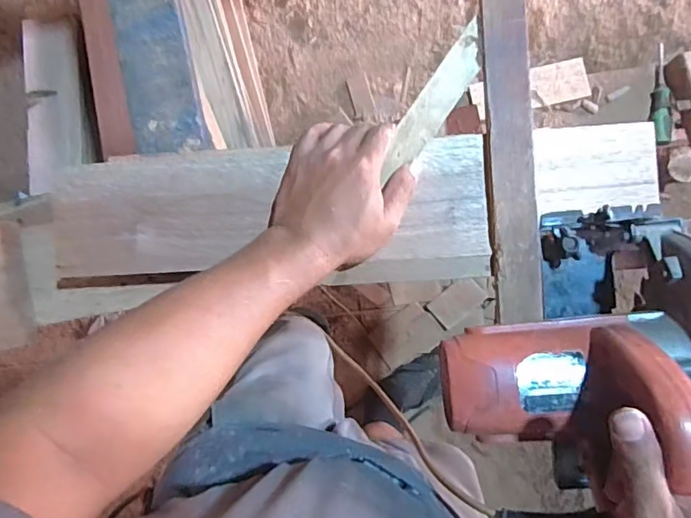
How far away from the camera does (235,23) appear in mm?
1278

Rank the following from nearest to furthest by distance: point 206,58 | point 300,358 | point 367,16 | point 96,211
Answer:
point 96,211, point 300,358, point 206,58, point 367,16

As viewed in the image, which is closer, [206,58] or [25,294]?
[25,294]

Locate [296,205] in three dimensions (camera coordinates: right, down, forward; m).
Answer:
(-0.043, -0.047, 0.461)

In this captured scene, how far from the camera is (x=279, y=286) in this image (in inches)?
16.14

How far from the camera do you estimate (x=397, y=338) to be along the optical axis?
4.445 feet

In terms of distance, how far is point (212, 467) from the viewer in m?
0.478

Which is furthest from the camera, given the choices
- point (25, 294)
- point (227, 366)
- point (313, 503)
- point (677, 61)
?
point (677, 61)

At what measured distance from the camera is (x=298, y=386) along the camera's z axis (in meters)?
0.652

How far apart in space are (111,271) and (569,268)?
1.427 ft

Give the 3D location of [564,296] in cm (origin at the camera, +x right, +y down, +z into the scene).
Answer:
(20.4, 3.5, 48.9)

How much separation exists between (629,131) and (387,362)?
0.978m

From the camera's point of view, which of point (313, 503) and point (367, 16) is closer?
point (313, 503)

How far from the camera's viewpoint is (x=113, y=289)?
0.557 m

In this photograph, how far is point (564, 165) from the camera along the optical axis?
1.608 feet

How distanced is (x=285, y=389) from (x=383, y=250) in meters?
0.246

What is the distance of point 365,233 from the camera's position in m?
0.447

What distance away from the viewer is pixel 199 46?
3.737 feet

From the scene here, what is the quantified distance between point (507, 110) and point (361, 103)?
894mm

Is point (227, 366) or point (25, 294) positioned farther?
point (25, 294)

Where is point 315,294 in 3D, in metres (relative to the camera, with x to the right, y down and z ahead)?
(-0.082, 0.094, 1.409)

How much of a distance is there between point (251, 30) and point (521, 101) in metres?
1.041

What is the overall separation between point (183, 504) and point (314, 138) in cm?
31.7
